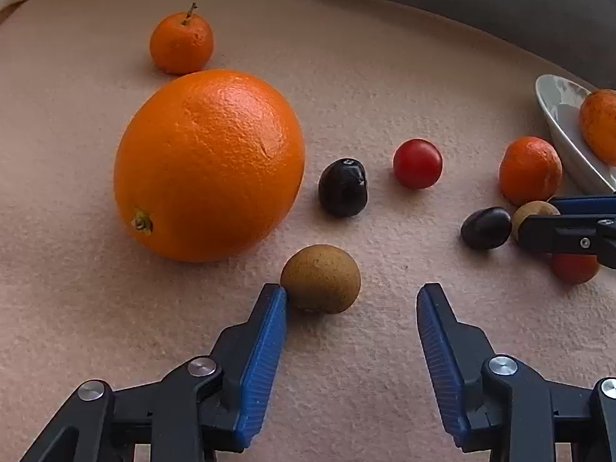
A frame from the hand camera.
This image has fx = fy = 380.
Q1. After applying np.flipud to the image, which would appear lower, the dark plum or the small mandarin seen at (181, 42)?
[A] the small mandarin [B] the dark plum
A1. [A] the small mandarin

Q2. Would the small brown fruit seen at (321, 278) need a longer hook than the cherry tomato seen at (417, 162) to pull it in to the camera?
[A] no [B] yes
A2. [A] no

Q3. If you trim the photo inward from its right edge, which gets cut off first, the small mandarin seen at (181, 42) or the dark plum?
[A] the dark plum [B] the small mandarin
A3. [A] the dark plum

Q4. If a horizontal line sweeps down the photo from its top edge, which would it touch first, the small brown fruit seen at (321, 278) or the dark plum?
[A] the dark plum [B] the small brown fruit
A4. [A] the dark plum

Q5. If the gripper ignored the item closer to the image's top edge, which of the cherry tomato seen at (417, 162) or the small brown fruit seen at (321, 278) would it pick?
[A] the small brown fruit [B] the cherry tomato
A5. [A] the small brown fruit

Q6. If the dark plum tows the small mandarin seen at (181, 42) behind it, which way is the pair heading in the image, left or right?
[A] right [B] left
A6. [A] right

